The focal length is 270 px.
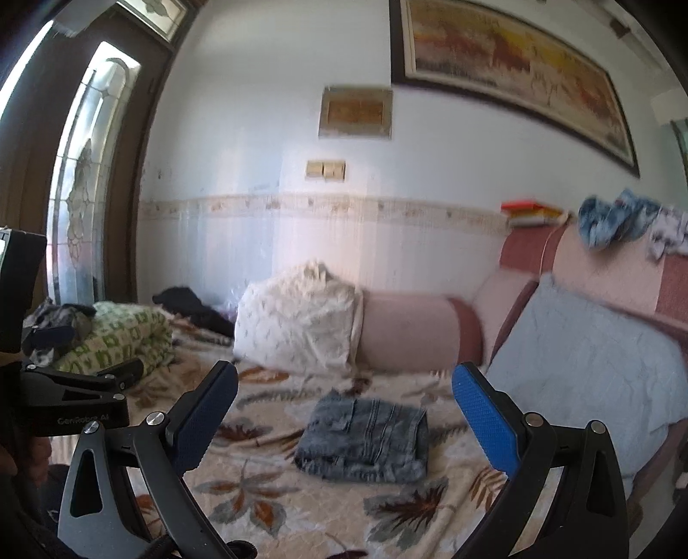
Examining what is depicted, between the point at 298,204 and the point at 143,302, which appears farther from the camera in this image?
the point at 143,302

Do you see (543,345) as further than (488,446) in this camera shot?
Yes

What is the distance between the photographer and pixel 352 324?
81.0 centimetres

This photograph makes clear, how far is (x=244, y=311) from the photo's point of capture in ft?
2.652

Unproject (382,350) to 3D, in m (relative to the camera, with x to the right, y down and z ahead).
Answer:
(0.127, 0.194, 0.800)

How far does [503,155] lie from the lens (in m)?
0.942

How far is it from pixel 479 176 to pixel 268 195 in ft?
3.027

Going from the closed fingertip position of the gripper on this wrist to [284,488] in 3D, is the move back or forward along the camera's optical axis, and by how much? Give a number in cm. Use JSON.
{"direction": "forward", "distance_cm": 18.9}

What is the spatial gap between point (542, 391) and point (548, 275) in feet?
1.112

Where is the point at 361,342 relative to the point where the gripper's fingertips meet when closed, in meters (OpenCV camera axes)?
(0.059, 0.133, 0.677)

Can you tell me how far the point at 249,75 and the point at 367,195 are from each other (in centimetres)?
92.7

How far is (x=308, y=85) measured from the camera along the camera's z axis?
3.192 ft

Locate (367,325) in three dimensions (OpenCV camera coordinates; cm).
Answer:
(7.9, 11.9, 82.7)

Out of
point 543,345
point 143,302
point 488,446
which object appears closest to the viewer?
point 488,446

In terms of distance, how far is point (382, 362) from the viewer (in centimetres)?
79.8

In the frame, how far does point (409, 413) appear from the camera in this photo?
489mm

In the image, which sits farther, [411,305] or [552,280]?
[411,305]

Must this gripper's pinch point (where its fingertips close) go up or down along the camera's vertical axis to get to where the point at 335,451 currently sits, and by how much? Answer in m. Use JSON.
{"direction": "down", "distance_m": 0.219}

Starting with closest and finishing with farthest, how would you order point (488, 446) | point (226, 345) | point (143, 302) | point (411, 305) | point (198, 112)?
point (488, 446) → point (226, 345) → point (411, 305) → point (198, 112) → point (143, 302)

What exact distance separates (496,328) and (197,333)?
1.010 metres

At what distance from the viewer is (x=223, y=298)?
116.5 cm

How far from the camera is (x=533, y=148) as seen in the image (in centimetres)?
91.2

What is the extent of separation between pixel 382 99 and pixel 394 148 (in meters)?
0.257

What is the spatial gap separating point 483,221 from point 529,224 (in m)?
0.218

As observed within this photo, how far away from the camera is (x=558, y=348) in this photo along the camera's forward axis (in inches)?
18.82

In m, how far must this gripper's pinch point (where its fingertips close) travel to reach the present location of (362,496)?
0.341

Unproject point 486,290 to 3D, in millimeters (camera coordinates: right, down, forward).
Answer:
(590, 11, 971)
